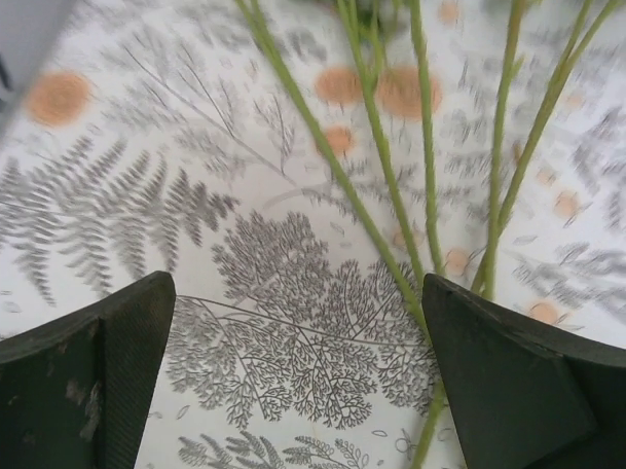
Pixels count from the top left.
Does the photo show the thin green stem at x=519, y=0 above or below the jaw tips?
above
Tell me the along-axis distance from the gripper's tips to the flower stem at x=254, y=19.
~19.2 cm
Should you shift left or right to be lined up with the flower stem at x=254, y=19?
left
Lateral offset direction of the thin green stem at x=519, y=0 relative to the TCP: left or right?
right
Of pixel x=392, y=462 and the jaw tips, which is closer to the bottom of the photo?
pixel x=392, y=462
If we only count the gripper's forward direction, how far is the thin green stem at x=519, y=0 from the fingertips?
~19.1 cm
